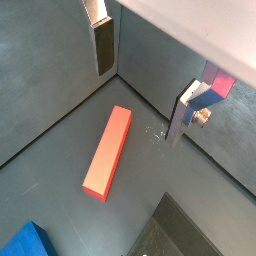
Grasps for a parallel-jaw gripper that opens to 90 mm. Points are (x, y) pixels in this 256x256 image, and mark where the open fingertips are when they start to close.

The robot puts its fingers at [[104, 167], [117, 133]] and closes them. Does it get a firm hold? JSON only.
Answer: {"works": false, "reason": "too_narrow"}

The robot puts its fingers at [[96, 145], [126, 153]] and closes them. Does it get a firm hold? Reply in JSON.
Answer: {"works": true}

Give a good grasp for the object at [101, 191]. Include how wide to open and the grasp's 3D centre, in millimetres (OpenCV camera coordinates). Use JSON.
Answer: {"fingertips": [[96, 144], [125, 156]], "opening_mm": 63, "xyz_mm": [-29, 33, 319]}

